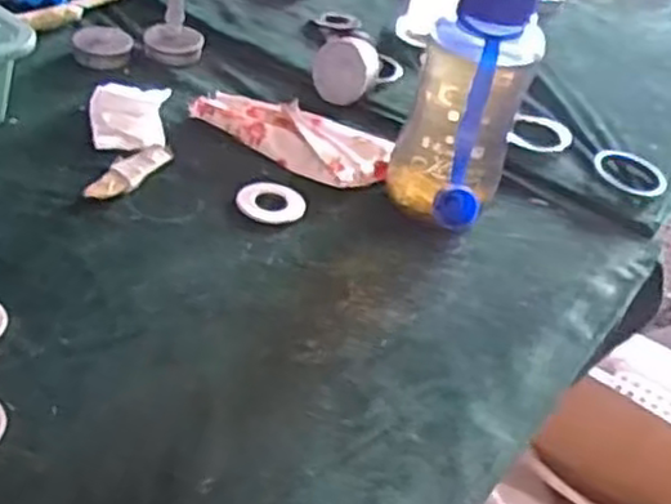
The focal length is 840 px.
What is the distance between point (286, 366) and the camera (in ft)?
1.965

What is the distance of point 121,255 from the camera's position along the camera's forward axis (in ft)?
2.155

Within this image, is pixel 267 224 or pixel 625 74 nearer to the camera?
pixel 267 224

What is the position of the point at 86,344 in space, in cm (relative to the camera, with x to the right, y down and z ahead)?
(-17.5, 6.5, 57.1)

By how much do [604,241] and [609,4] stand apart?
0.512m

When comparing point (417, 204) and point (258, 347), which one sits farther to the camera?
point (417, 204)

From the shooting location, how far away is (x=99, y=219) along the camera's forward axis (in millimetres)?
684

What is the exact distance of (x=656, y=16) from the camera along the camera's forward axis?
1.177 m

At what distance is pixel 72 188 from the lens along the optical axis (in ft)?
2.315

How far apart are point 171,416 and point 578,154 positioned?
508mm

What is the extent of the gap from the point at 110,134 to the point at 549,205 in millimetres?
414

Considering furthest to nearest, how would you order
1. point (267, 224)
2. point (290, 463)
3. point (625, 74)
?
point (625, 74), point (267, 224), point (290, 463)

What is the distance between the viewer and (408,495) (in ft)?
1.714

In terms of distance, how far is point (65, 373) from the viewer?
21.30 inches

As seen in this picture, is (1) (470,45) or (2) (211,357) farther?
(1) (470,45)

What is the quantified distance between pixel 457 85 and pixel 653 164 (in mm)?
296

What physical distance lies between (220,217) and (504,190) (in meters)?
0.275

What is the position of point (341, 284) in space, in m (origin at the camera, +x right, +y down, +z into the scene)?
(0.004, 0.026, 0.673)

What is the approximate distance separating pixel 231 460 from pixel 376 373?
0.452ft

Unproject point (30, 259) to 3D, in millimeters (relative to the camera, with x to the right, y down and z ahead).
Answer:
(-235, 5, 622)

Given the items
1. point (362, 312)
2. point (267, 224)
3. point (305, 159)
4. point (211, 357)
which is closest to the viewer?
point (211, 357)

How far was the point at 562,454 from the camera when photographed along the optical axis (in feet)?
3.623

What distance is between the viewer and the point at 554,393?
0.621m
